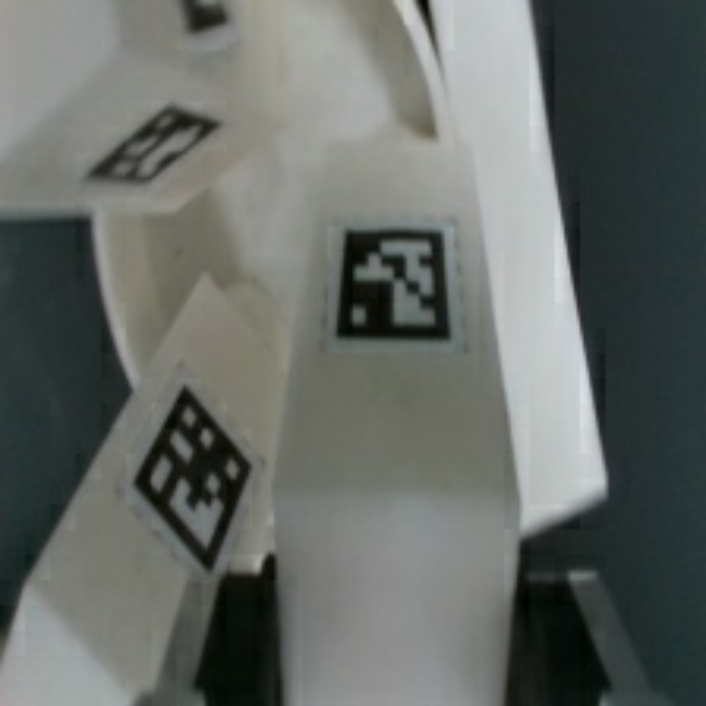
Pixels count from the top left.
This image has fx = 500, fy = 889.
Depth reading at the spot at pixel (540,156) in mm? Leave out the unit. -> 121
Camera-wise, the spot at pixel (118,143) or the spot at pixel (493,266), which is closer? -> spot at pixel (118,143)
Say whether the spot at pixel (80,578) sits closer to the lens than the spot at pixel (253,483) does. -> Yep.
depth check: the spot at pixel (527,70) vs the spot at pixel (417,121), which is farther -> spot at pixel (417,121)
